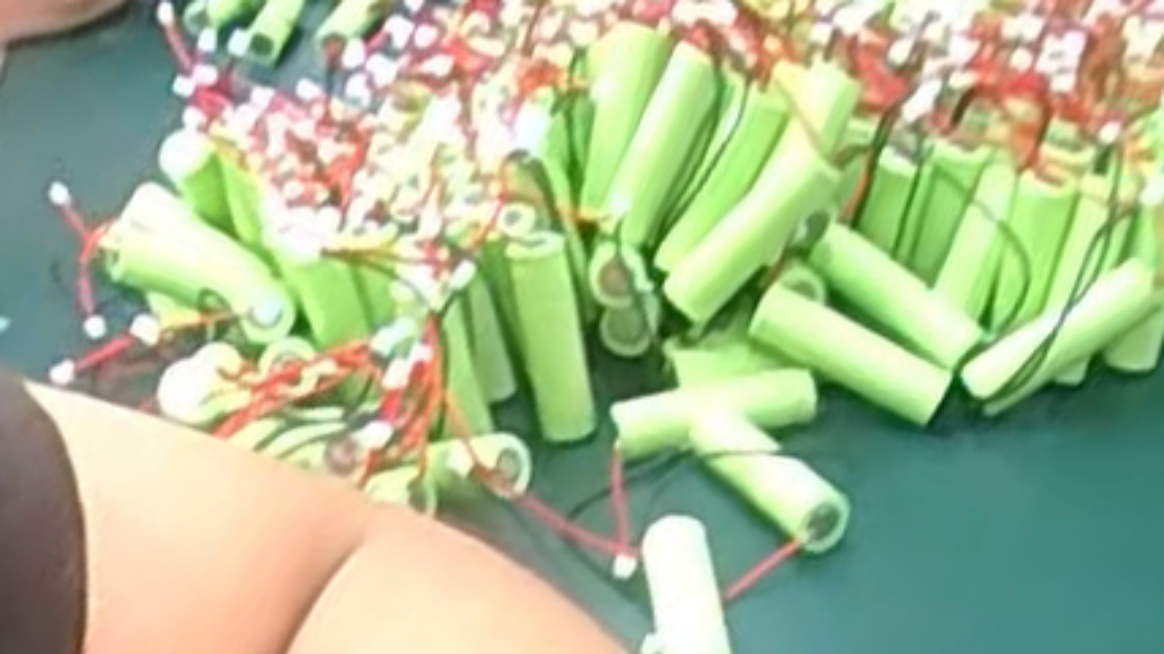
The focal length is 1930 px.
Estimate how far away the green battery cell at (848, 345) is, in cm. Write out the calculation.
Endpoints: (756, 306), (943, 401)
Physical span ~ 5.1 cm
Apparent span = sqrt((943 - 756)**2 + (401 - 306)**2) = 210 px
Depth = focal length * physical span / apparent span = 1930 * 5.1 / 210 = 46.9 cm
